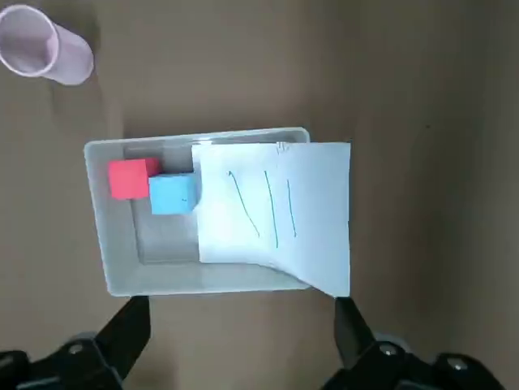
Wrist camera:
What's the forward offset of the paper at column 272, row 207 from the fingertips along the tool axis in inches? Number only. 15.7
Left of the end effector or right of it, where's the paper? right
